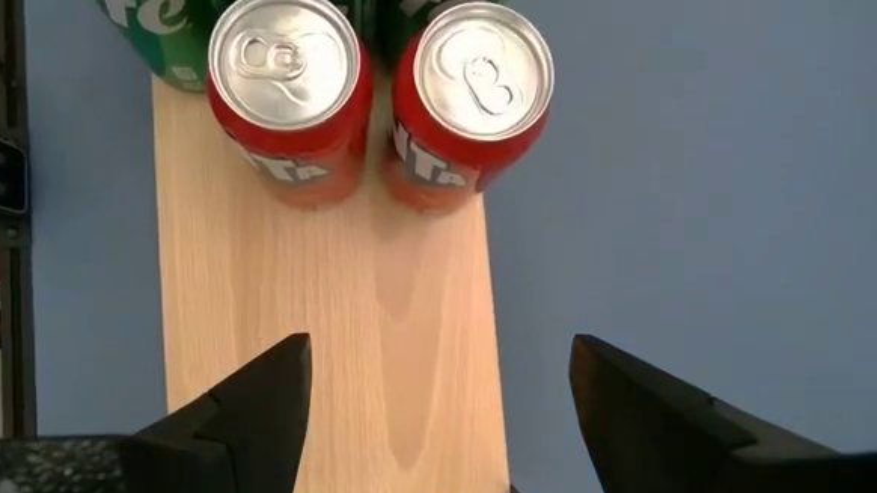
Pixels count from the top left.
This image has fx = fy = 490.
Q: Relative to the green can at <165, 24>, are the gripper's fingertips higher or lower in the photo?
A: In the photo, the gripper's fingertips appear lower than the green can at <165, 24>.
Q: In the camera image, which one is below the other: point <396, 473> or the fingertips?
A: Point <396, 473> appears below the fingertips in the camera image.
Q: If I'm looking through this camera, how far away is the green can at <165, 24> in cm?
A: Looks like 21.0cm.
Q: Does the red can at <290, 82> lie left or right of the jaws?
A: Should be left.
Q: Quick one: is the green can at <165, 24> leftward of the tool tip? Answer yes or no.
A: Yes.
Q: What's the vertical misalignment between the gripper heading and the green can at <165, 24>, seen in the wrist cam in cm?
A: A correction of 8.3cm up.
